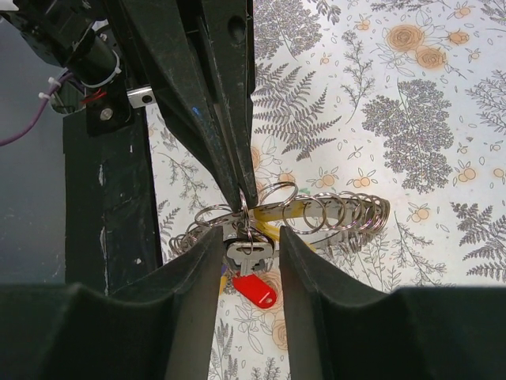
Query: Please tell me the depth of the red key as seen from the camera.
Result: approximately 293 millimeters
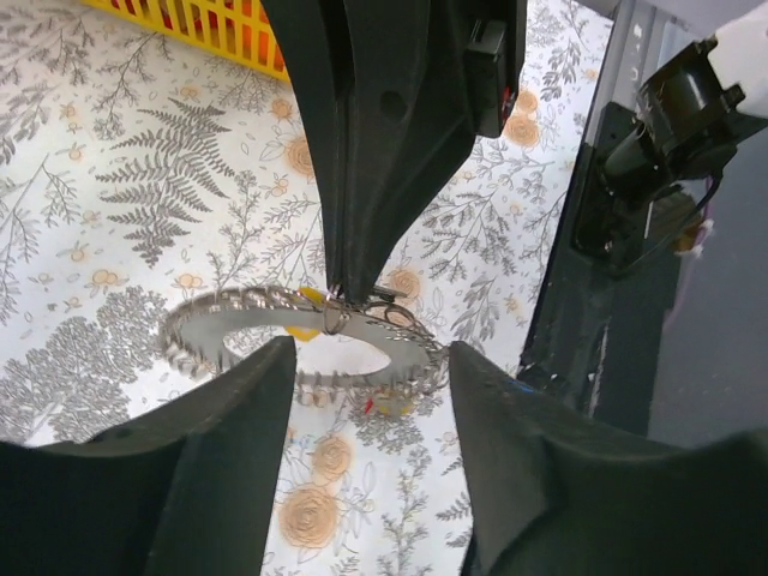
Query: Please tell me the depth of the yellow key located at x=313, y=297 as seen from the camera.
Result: approximately 194 millimeters
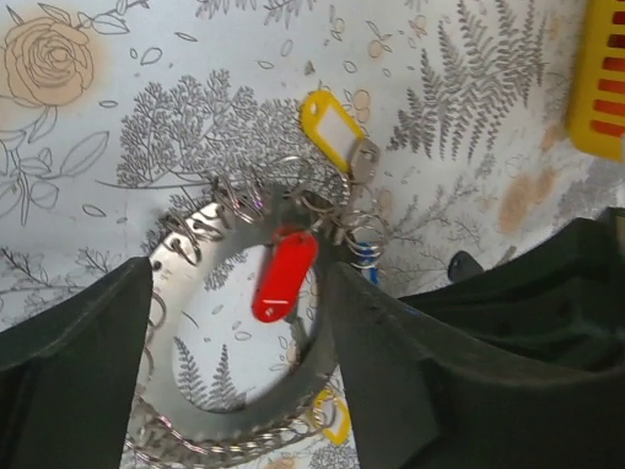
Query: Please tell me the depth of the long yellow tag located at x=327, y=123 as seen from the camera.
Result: approximately 219 millimeters
